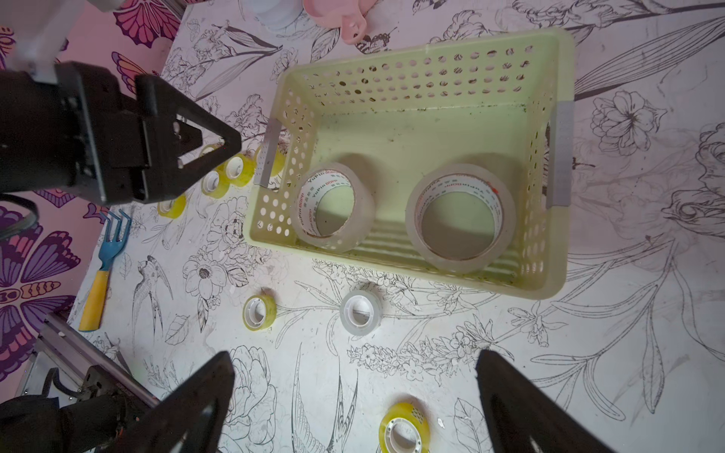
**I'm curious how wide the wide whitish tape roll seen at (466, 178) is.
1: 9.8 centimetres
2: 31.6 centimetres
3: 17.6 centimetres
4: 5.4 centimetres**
1

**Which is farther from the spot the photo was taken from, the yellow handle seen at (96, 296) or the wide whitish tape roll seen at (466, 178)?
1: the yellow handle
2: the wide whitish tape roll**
1

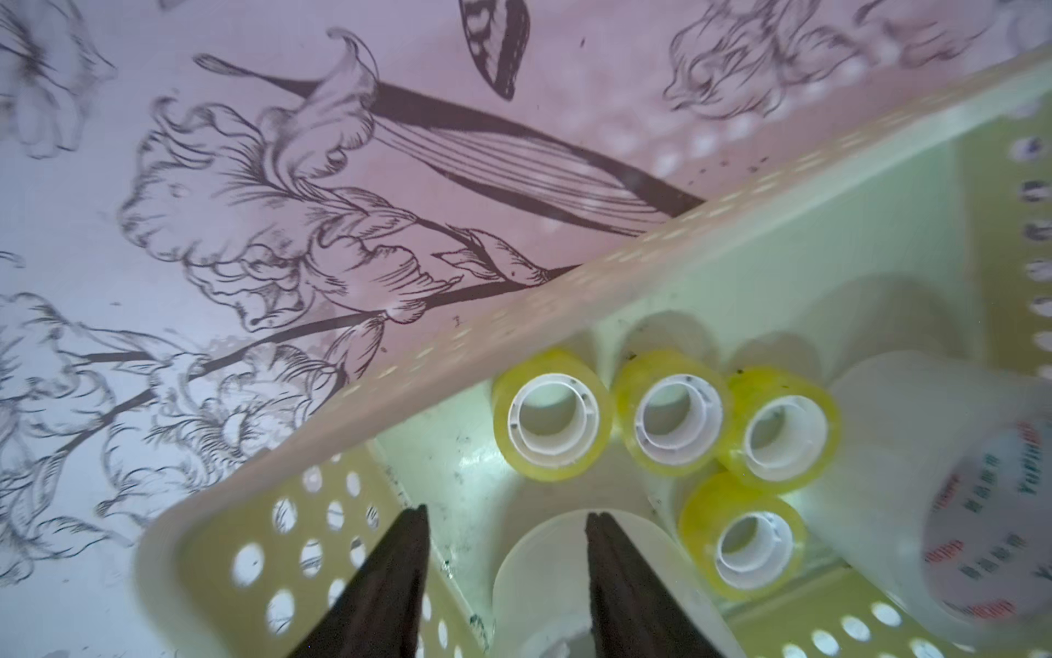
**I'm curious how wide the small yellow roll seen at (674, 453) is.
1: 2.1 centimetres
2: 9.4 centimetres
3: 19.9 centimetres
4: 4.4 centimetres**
4

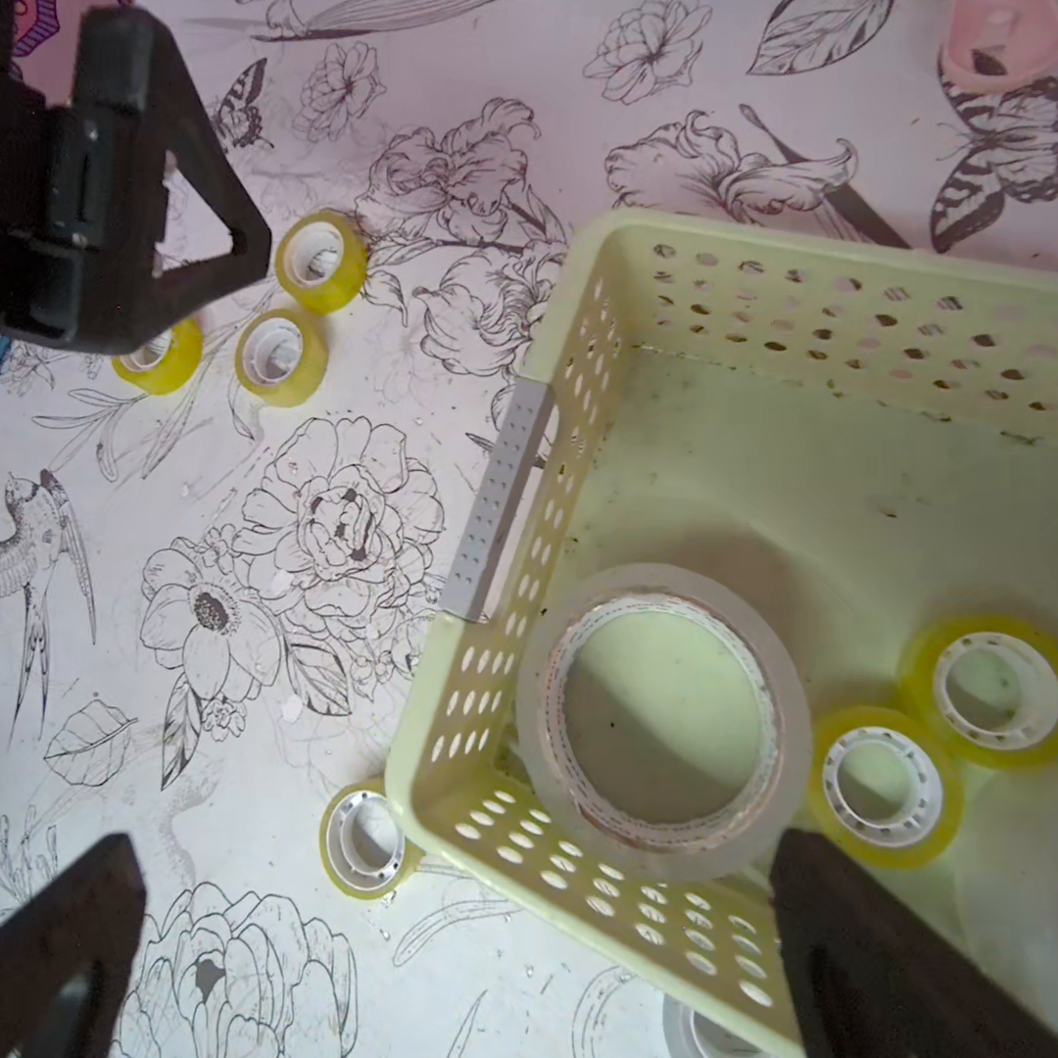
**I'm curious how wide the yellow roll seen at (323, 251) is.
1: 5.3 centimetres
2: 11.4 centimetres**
1

